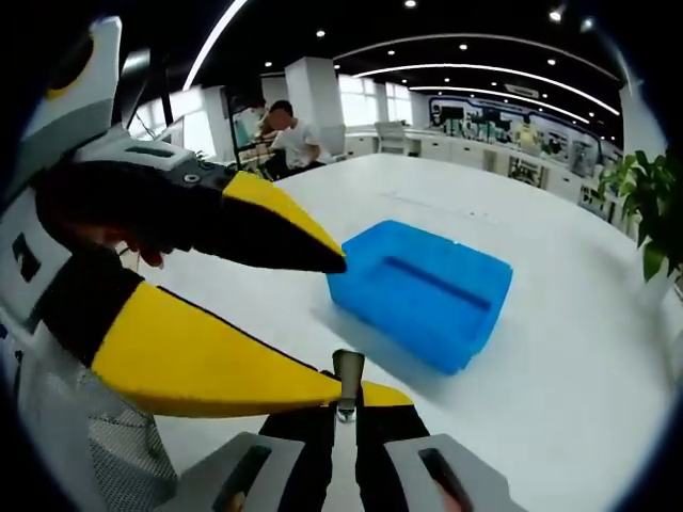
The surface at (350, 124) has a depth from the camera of 4222 mm.
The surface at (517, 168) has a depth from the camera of 2945 mm.
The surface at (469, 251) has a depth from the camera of 214 mm.
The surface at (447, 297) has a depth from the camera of 232 mm.
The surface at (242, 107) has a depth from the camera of 1248 mm.
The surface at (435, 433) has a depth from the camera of 126 mm.
